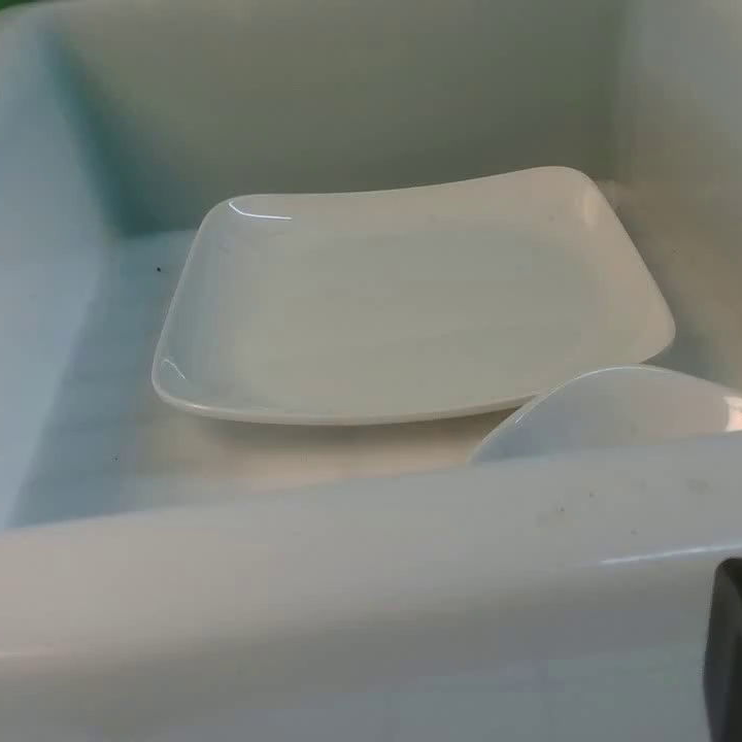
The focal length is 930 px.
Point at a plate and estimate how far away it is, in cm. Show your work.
Position in the image: (403, 305)
Edge pixels: (165, 324), (651, 277)
Apparent size = √((651 - 165)² + (324 - 277)²) = 488 px
Real size ≈ 23.3 cm
Distance from the camera = focal length · real size / apparent size = 930 · 23.3 / 488 = 44.4 cm
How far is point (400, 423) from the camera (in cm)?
38.8
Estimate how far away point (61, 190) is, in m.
0.49
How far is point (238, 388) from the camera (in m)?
0.41
